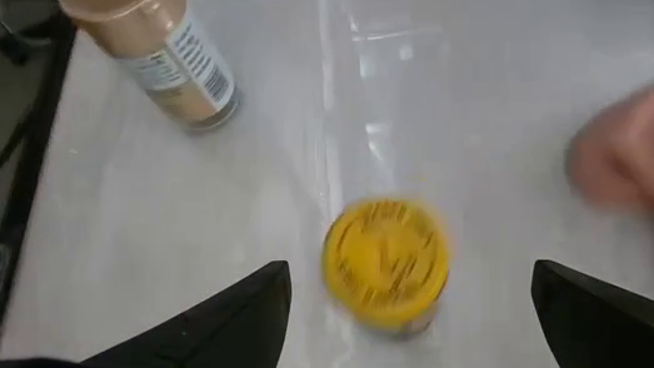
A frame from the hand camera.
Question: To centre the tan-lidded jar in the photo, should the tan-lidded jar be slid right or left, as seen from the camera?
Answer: Right

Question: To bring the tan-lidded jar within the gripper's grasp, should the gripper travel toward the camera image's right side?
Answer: No

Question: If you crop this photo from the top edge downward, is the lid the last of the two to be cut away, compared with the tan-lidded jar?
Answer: Yes

